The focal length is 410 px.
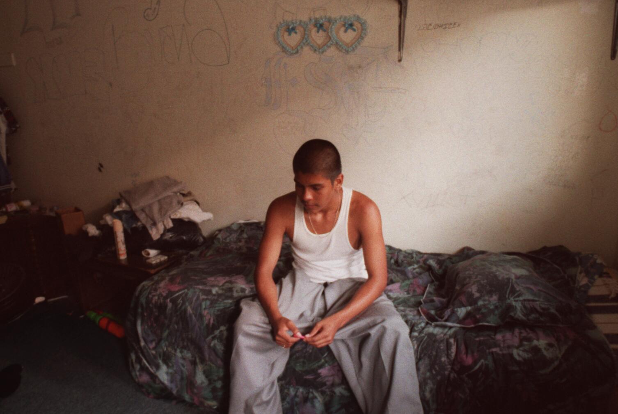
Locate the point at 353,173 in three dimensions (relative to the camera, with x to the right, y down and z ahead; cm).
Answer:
(26, -20, 246)

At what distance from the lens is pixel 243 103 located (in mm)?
2556

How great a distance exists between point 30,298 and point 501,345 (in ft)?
9.79

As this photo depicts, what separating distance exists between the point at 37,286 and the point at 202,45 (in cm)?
209

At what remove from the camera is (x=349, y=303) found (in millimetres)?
1654

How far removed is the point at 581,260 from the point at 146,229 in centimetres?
240

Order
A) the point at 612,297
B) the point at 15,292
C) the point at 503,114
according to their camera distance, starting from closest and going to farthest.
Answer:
1. the point at 612,297
2. the point at 503,114
3. the point at 15,292

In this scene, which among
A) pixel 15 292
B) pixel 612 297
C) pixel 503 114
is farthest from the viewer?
pixel 15 292

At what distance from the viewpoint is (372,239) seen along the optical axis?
169 centimetres

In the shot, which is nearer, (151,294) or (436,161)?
(151,294)

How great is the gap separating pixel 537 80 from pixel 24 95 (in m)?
3.47

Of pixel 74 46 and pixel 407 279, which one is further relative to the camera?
pixel 74 46

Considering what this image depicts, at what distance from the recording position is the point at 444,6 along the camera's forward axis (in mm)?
2117

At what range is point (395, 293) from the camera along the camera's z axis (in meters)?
1.97

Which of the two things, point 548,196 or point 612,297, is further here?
point 548,196

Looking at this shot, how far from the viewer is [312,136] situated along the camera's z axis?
2.47 metres

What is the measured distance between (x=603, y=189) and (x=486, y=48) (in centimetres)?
94

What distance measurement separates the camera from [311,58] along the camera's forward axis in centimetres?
236

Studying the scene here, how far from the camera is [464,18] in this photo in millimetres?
2109

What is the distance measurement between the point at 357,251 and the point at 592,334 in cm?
93

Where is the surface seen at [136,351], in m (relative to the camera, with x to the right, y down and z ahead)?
(-0.85, 0.71, 1.98)

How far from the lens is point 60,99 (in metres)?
2.99

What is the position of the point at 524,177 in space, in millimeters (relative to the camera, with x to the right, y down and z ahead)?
(1148, -153, 2230)
